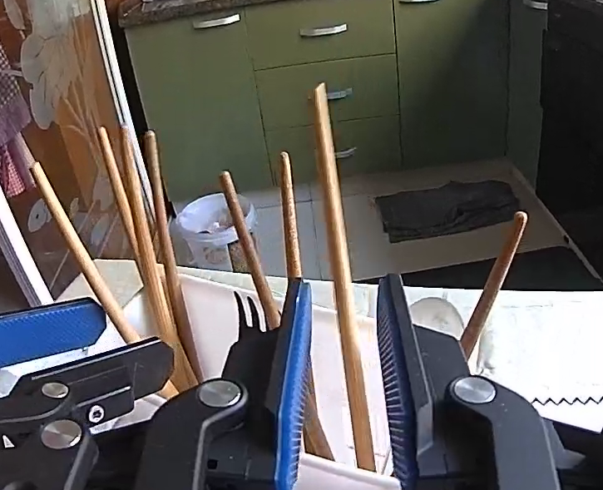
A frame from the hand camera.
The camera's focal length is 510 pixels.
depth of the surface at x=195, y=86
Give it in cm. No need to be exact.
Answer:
About 162 cm.
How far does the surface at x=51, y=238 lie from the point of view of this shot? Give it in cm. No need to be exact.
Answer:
I'd estimate 105 cm.
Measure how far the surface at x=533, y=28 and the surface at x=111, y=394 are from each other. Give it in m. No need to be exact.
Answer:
~1.57 m
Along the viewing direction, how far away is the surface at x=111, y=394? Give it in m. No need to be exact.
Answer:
Close to 0.13 m.
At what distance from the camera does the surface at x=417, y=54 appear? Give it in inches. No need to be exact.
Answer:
The camera is 62 in from the surface at x=417, y=54.
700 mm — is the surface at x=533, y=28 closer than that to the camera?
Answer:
No.
